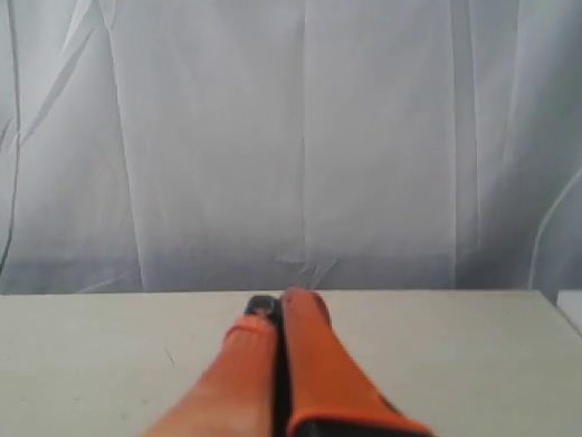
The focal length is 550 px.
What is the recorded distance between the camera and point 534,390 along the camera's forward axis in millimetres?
589

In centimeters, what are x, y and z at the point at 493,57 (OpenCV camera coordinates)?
(25.9, -20.6, 70.2)

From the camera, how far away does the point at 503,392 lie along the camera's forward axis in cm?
58.7

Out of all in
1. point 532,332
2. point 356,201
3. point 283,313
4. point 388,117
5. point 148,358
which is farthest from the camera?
point 356,201

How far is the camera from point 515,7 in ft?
2.22

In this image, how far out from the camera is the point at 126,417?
55.0 cm

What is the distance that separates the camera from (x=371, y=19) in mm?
679

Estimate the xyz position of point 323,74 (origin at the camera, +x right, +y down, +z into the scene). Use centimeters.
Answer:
(4.2, -18.8, 70.8)

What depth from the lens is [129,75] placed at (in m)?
0.71

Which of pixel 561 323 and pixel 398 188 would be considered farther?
pixel 398 188

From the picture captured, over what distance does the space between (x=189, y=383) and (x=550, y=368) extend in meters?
0.39

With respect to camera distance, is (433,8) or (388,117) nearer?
(433,8)

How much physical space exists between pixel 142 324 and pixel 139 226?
0.542 ft

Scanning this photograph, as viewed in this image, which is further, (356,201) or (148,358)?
(356,201)

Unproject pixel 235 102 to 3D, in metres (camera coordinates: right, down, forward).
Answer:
(-0.074, -0.154, 0.722)

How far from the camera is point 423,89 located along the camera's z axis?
2.358 feet

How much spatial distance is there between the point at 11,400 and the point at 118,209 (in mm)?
294

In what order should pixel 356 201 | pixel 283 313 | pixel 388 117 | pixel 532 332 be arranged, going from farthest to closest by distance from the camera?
pixel 356 201, pixel 388 117, pixel 532 332, pixel 283 313

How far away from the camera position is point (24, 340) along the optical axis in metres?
0.66

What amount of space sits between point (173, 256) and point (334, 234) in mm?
241

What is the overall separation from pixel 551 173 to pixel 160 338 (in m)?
0.57

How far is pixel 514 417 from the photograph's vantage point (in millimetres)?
554

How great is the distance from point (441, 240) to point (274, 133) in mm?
295
